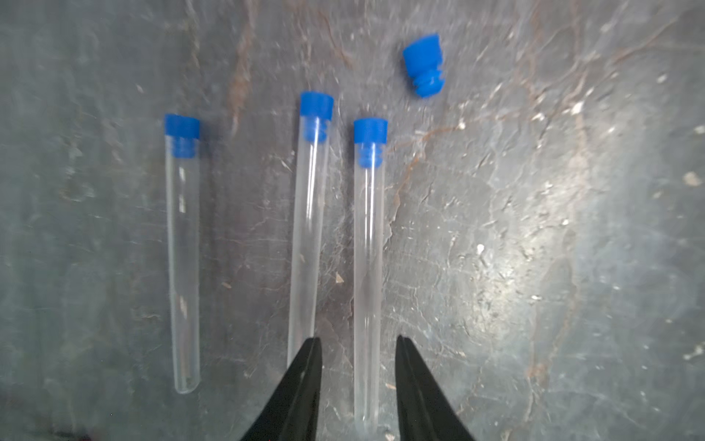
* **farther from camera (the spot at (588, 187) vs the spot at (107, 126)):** the spot at (107, 126)
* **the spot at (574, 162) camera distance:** 111 mm
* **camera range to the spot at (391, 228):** 129 mm
